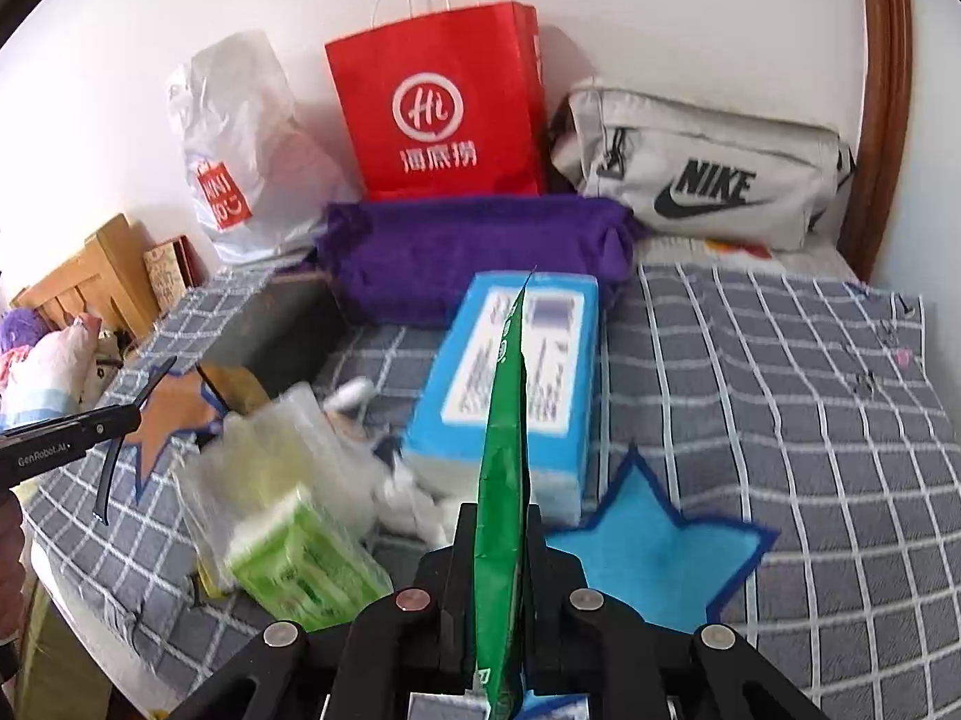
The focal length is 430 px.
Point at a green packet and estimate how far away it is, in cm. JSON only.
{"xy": [492, 640], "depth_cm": 7.5}
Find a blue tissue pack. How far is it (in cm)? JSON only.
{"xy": [442, 447], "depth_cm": 20.3}
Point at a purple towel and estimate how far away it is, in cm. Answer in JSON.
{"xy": [404, 263], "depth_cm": 42.9}
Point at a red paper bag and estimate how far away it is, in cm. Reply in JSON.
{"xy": [442, 94], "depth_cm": 37.2}
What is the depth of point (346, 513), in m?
0.210
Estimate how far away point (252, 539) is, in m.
0.162
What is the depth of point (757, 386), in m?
0.266
